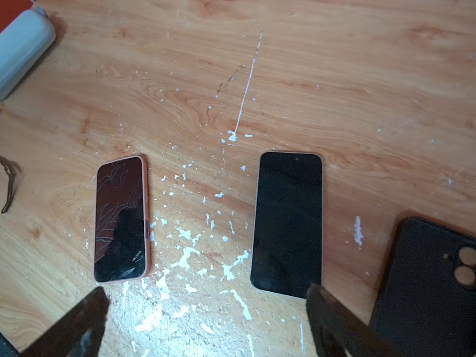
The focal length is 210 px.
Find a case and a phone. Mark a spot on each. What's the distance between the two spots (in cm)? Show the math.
Case: at (436, 286), depth ~ 19.0 cm
Phone: at (286, 223), depth ~ 22.7 cm
Gap across the image ~ 13.3 cm
Depth gap = 22.7 - 19.0 = 3.7 cm
Total distance = sqrt(gap across the image**2 + depth gap**2) = sqrt(13.3**2 + 3.7**2) = 13.8 cm
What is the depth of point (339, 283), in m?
0.209
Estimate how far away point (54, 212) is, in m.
0.304
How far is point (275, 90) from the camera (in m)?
0.286
